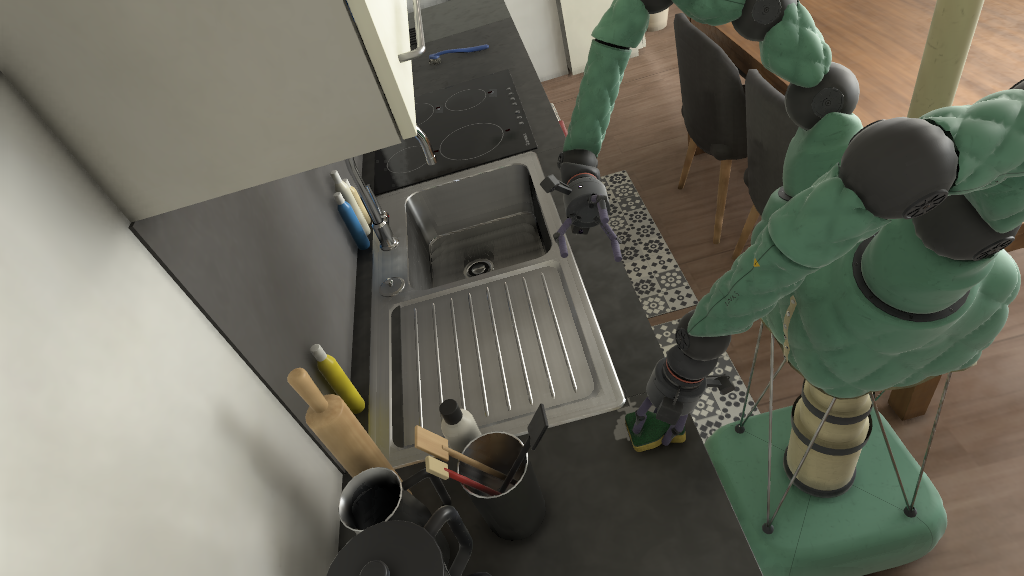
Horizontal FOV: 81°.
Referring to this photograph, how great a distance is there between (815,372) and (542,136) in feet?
3.582

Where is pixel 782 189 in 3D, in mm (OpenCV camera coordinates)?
(527, -192, 1171)

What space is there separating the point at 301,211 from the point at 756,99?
4.374ft

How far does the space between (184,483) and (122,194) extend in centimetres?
34.9

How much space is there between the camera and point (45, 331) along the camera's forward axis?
1.872 feet

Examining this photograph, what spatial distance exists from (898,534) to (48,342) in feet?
5.738

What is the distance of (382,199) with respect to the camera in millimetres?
1808

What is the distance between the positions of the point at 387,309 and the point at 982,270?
1140 millimetres

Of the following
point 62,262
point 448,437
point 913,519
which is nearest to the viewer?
point 62,262

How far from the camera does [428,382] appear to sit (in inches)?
50.08

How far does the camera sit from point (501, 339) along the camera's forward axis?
1.310 m

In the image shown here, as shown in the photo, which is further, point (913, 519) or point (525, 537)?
point (913, 519)

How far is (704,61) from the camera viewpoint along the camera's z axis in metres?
2.105

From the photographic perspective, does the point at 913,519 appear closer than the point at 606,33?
No

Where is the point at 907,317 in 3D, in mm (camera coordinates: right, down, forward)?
(603, 45, 917)

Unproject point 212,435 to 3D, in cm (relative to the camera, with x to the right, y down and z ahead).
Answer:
(-39.0, 19.2, 78.4)

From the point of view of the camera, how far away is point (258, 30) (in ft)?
2.020

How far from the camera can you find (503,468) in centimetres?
102.4

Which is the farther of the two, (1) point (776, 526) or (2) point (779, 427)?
(2) point (779, 427)

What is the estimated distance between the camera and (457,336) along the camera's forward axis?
53.02 inches

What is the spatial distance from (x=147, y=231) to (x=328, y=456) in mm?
533

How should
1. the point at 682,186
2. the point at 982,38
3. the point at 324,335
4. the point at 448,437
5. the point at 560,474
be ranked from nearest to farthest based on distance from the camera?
1. the point at 448,437
2. the point at 560,474
3. the point at 324,335
4. the point at 982,38
5. the point at 682,186

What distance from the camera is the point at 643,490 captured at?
0.997 meters
